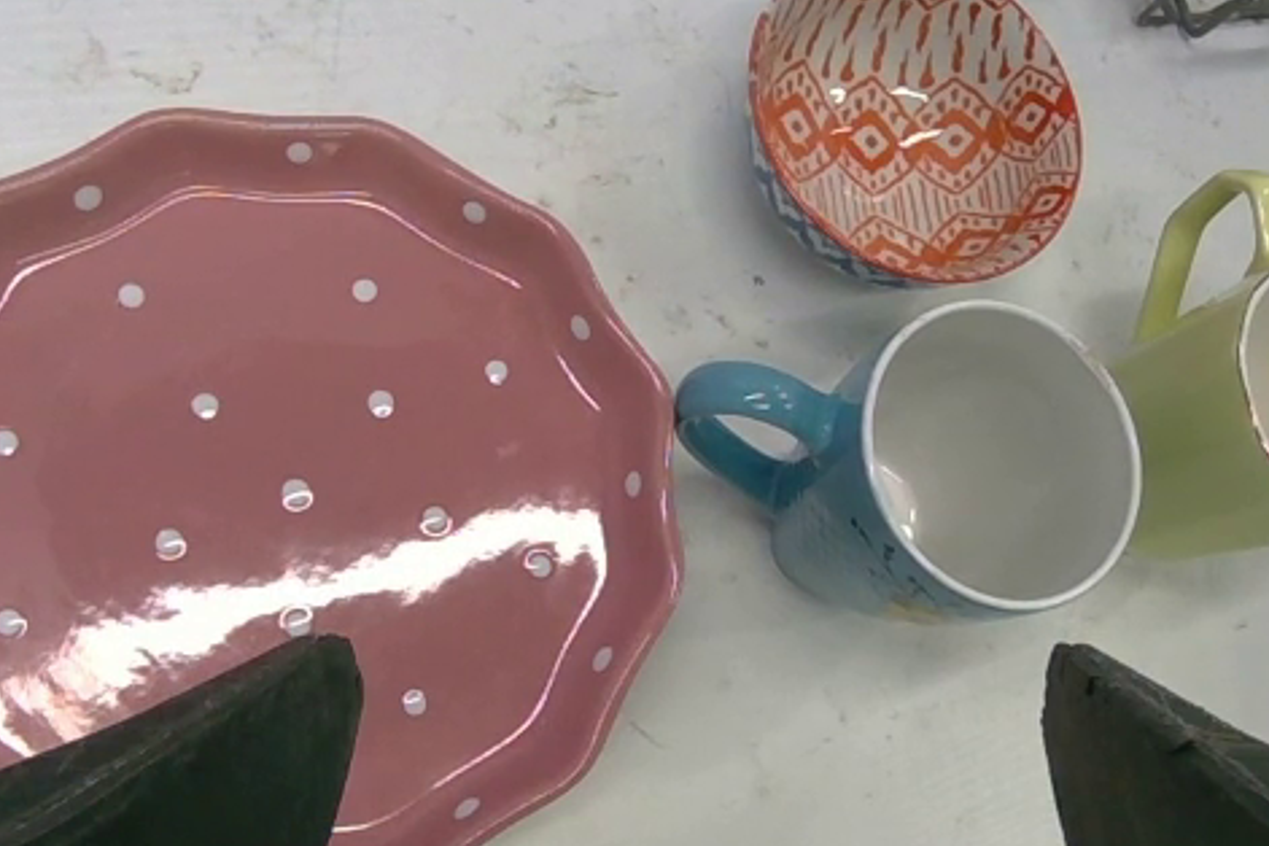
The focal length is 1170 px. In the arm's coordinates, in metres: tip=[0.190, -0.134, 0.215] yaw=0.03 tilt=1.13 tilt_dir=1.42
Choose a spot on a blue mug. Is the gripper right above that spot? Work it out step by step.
Blue mug: pixel (976, 462)
Spot straight below the gripper: (505, 717)
Gap right in the image: about 0.140 m
Gap up in the image: about 0.081 m
Image right, in the arm's axes = (cos(yaw), sin(yaw)) = (cos(0.03), sin(0.03)) = (1.000, 0.030)
Image up, in the arm's axes = (-sin(yaw), cos(yaw)) = (-0.030, 1.000)
Move = gap right * image right + gap up * image up = 0.140 * (1.000, 0.030) + 0.081 * (-0.030, 1.000) = (0.138, 0.085) m
Target = tip + move = (0.190, -0.134) + (0.138, 0.085) = (0.328, -0.049) m
Distance to move = sqrt(0.138^2 + 0.085^2) = 0.162 m
Lined up (within 0.02 m)? 0.162 >= 0.02, so no
